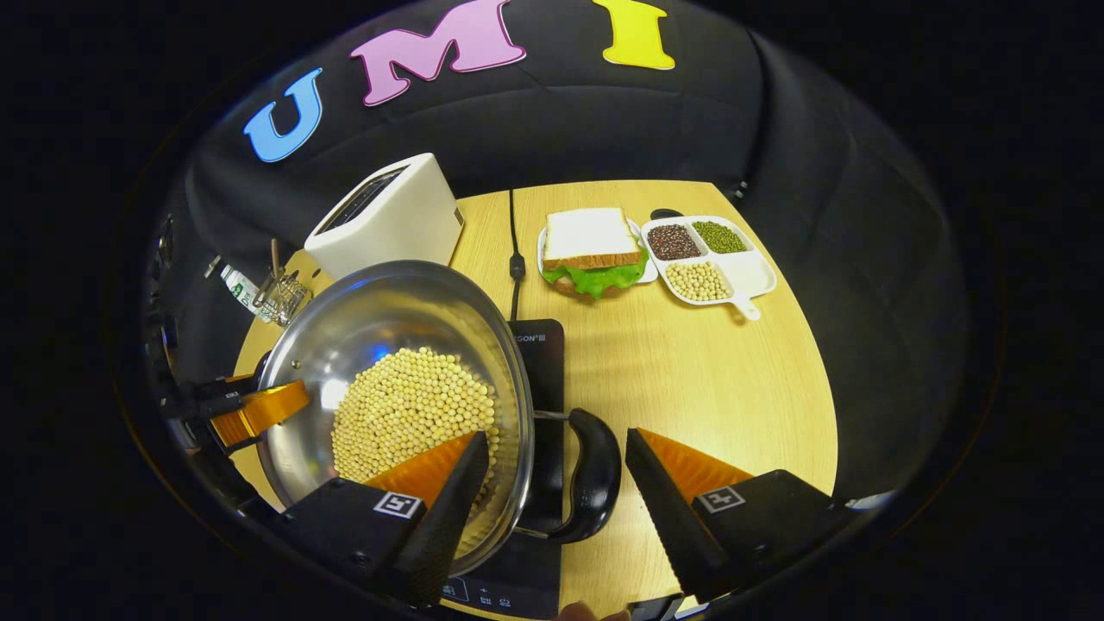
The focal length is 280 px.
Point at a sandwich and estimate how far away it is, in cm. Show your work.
Pixel: (596, 255)
Opposite edges: (543, 253), (647, 253)
Apparent size = 647 − 543 = 104 px
Actual size ≈ 11.0 cm
Depth = focal length × actual size / apparent size = 280 × 11.0 / 104 = 29.6 cm
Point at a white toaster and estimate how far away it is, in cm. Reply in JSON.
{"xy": [397, 218], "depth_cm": 25.1}
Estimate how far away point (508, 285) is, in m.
0.344
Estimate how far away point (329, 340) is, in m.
0.205
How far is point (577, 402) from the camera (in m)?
0.237
